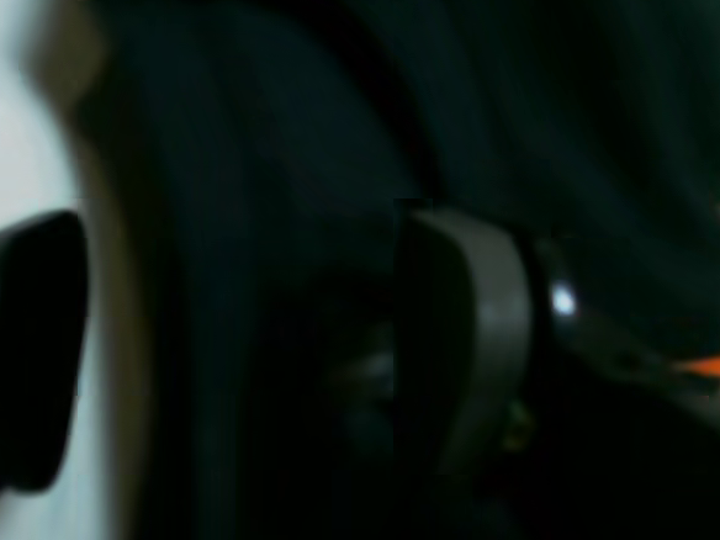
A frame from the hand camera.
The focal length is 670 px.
Is the large black cloth T-shirt near column 557, row 65 nearer to the camera than pixel column 93, row 524, or the other way round?
Pixel column 93, row 524.
Which of pixel column 64, row 91 and pixel column 218, row 278 is at the front, depth-wise?
Pixel column 64, row 91.
what is distance of pixel column 116, row 405 to the camera
A rough figure will do.
13 centimeters.
Please determine how far apart pixel column 218, row 278 and the large black cloth T-shirt near column 557, row 65 are. A rough figure will do.
16 centimeters.
